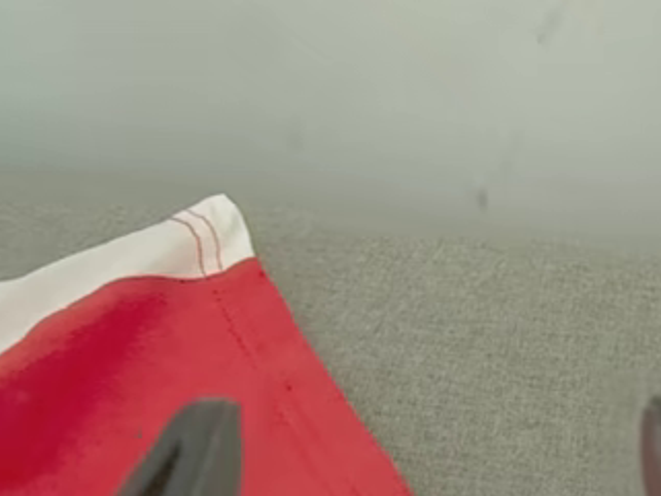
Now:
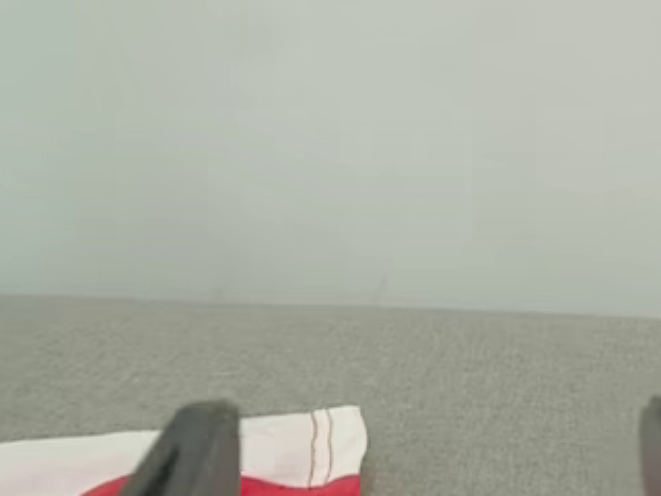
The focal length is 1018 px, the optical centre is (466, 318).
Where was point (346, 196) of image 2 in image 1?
[495, 31]
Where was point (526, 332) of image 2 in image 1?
out of view
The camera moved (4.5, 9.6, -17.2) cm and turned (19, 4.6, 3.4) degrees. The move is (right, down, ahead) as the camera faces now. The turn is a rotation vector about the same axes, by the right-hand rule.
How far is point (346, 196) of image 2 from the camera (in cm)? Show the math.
Match in image 1: (495, 31)
Lens distortion: small
Corrected for the turn = (495, 31) rotated by (-19, -4.6, -3.4) degrees = (406, 377)
Disparity in y = 377 − 196 = 181 px
Pixels from centre = 377 − 318 = 59 px
Depth = (focal length × move down − pixels from centre × move ahead) / disparity = (1018 × 9.6 − 59 × (-17.2)) / 181 = (9772.8 − (-1014.8)) / 181 = 10787.6 / 181 = 59.6 cm
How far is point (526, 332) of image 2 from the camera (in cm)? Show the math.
Match in image 1: out of view, so can't triangulate
Depth ≈ 43.4 cm
